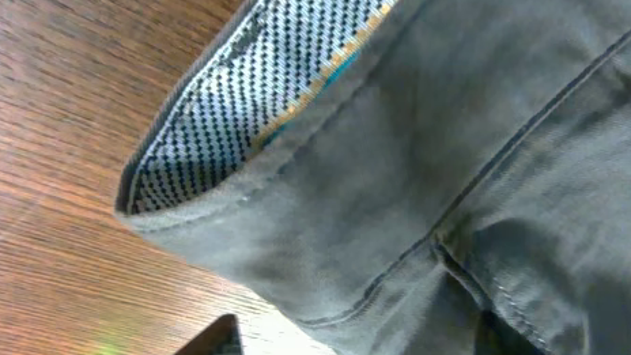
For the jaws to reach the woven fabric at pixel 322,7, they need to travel 1 centimeter left, 7 centimeters up and 1 centimeter forward.
